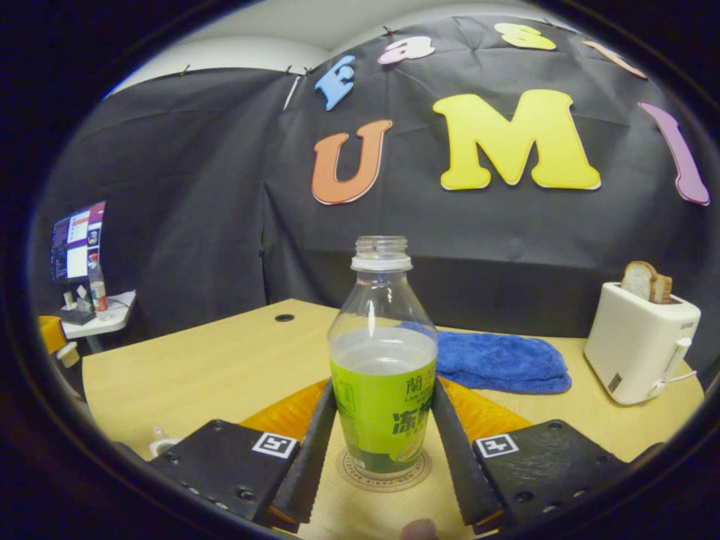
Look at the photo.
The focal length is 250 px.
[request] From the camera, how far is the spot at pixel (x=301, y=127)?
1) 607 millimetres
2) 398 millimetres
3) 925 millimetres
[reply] 3) 925 millimetres
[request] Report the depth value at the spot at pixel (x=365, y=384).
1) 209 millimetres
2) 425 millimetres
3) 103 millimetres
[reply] 3) 103 millimetres
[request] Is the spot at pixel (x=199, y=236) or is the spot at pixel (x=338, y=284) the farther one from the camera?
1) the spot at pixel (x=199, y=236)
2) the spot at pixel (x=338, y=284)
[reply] 1) the spot at pixel (x=199, y=236)
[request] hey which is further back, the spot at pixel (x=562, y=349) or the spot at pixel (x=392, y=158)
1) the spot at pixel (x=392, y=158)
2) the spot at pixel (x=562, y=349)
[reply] 1) the spot at pixel (x=392, y=158)
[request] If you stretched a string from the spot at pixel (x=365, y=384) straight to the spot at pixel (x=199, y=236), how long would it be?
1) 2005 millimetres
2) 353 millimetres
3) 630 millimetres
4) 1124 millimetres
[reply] 4) 1124 millimetres
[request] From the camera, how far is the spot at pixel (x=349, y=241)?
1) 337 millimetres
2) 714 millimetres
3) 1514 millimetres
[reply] 2) 714 millimetres
